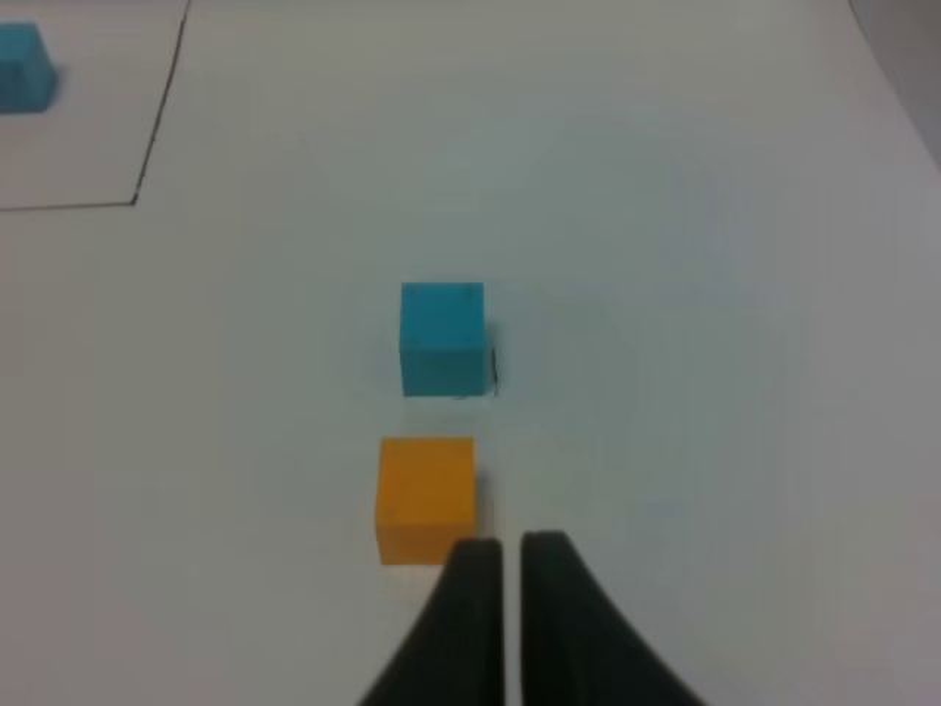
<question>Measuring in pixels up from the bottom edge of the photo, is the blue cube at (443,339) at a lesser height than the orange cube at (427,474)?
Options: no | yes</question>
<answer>no</answer>
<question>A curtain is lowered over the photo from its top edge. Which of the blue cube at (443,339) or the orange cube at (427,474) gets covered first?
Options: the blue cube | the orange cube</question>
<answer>the blue cube</answer>
